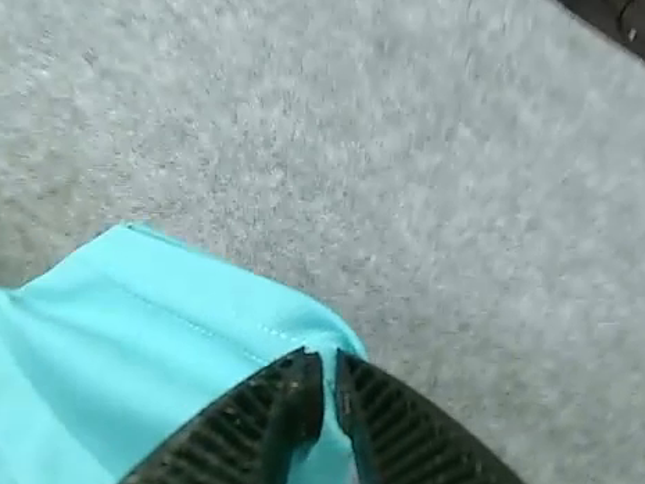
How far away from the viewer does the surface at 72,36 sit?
27.6 centimeters.
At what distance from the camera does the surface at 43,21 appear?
27.6 centimeters.
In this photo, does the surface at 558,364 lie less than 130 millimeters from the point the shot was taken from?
No.
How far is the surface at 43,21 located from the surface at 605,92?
24.7 centimeters.
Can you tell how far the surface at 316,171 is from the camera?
26.3 centimeters.
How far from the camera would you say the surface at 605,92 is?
28.5 centimeters.
